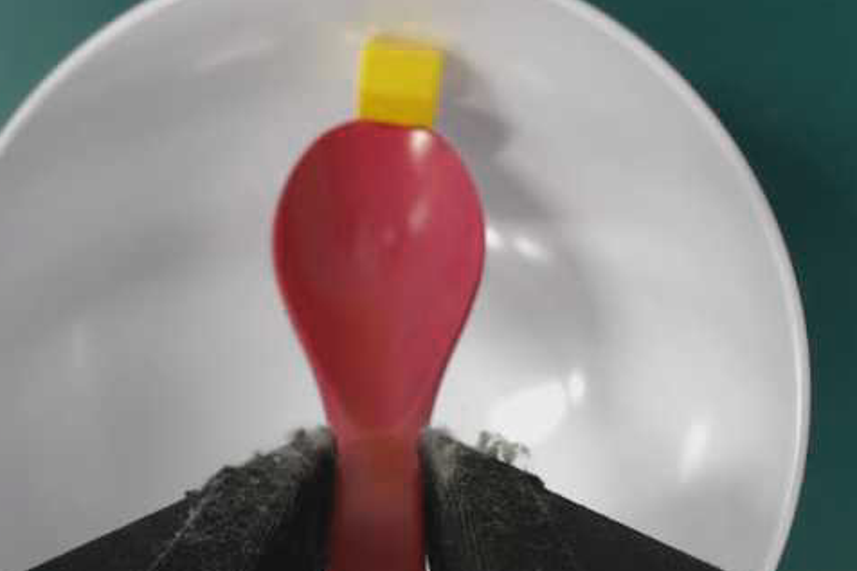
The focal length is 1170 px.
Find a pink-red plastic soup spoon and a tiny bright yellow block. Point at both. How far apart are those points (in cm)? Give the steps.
Pink-red plastic soup spoon: at (377, 379), depth ≈ 17.8 cm
Tiny bright yellow block: at (400, 81), depth ≈ 20.5 cm
Gap across the image ≈ 5.3 cm
Depth gap = 20.5 - 17.8 = 2.7 cm
Straight-line distance = sqrt(gap across the image^2 + depth gap^2) = sqrt(5.3^2 + 2.7^2) = 5.9 cm
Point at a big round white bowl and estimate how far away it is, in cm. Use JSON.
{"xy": [81, 325], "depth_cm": 23.0}
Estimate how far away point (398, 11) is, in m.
0.212
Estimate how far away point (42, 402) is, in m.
0.224
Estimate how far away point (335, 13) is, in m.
0.213
